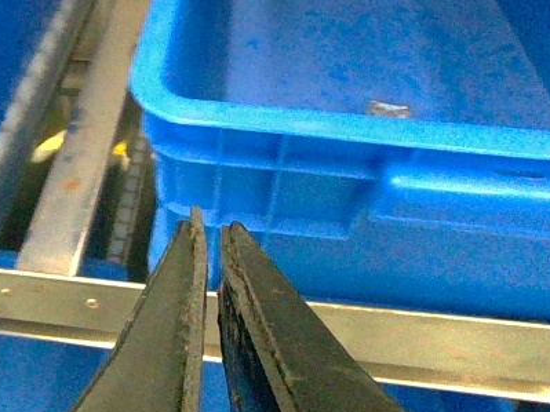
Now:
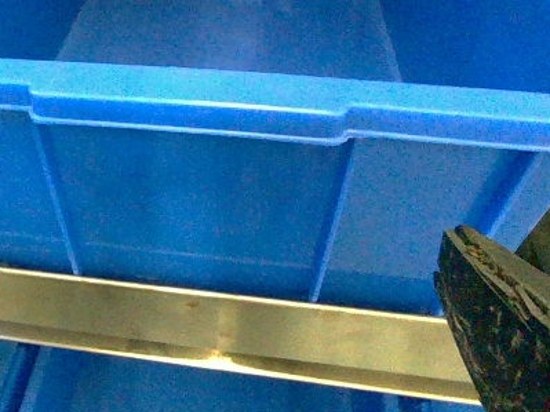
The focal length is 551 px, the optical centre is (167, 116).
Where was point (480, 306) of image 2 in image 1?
on the gripper
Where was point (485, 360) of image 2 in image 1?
on the gripper
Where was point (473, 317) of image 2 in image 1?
on the gripper
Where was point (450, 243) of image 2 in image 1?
on the gripper
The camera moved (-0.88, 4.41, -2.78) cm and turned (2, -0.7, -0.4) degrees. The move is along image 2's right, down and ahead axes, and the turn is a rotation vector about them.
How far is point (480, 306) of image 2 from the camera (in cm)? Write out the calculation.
Same point in image 1: it moves with the camera, so can't triangulate
Depth by eye ≈ 8.5 cm
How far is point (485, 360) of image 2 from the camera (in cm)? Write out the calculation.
Same point in image 1: it moves with the camera, so can't triangulate
Depth by eye ≈ 8.6 cm
